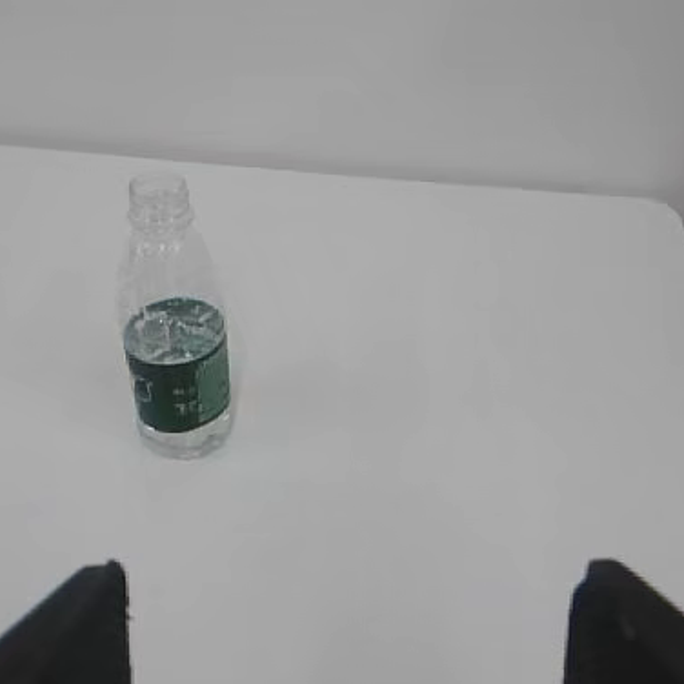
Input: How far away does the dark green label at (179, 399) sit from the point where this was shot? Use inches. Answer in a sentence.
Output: The range from the camera to the dark green label at (179, 399) is 19.5in.
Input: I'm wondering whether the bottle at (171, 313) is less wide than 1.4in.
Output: No
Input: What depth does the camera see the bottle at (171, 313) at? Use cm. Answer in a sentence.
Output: The bottle at (171, 313) has a depth from the camera of 47.4cm.
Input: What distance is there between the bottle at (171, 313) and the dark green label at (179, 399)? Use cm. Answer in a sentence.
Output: Measured point to point, the bottle at (171, 313) and the dark green label at (179, 399) are 5.0cm apart.
